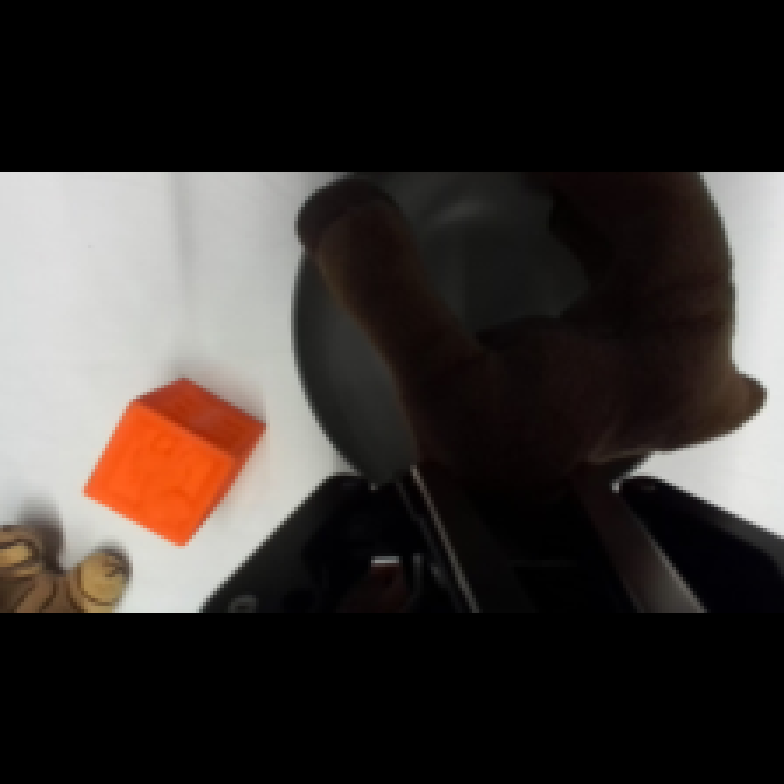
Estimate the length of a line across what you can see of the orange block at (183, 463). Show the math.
Actual span ≈ 5.5 cm
Edges: (121, 429), (228, 488)
Span in pixels = √((228 - 121)² + (488 - 429)²) = 122 px
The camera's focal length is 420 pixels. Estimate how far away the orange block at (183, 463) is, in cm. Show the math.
Distance from the camera = focal length · actual span / span in pixels = 420 · 5.5 / 122 = 18.9 cm
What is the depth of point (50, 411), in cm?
24.4
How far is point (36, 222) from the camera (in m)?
0.223
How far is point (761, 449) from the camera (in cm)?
24.8
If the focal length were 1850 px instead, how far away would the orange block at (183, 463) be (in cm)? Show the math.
Distance from the camera = focal length · actual span / span in pixels = 1850 · 5.5 / 122 = 83.4 cm
